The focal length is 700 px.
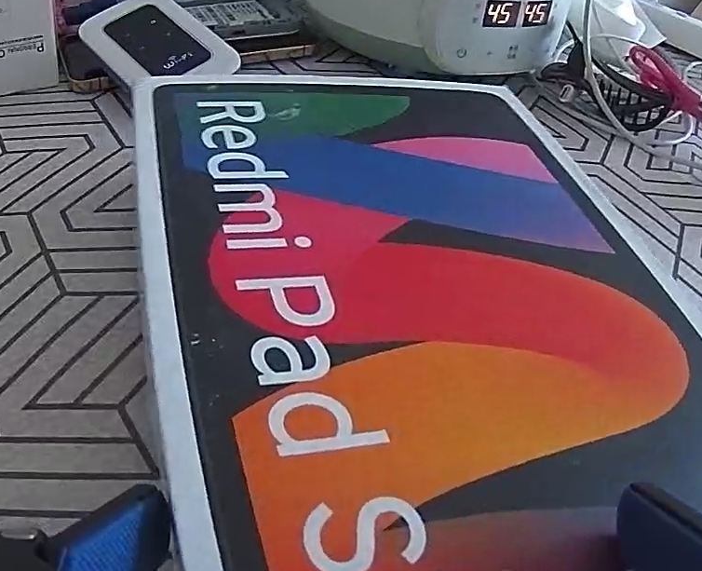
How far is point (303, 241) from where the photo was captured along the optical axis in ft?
0.64

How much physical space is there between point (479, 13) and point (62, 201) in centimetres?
24.0

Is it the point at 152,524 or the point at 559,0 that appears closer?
the point at 152,524

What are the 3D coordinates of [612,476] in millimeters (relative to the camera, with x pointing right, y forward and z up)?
(62, 153, -45)

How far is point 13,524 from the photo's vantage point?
0.17m

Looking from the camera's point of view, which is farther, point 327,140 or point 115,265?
point 115,265

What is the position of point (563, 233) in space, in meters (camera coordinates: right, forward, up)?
(0.070, 0.222, 0.018)

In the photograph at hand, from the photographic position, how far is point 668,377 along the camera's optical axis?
181 millimetres

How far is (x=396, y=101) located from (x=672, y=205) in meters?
0.17

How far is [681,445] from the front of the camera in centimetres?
16.2

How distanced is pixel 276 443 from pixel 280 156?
0.11m

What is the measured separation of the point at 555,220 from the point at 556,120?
0.631 ft

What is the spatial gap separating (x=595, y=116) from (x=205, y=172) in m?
0.28

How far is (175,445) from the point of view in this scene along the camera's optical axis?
0.461 ft

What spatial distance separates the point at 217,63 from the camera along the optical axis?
353mm

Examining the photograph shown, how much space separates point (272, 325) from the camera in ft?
0.56

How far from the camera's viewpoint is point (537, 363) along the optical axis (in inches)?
6.95

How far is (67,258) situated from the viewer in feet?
0.85

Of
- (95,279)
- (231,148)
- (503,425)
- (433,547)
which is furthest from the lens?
(95,279)

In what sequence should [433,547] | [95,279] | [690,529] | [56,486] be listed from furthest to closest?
[95,279]
[56,486]
[433,547]
[690,529]

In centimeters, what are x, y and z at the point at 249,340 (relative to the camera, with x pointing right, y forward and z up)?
(-2.4, 16.5, -1.3)

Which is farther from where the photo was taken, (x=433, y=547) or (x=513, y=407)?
(x=513, y=407)

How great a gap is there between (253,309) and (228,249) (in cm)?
2.4
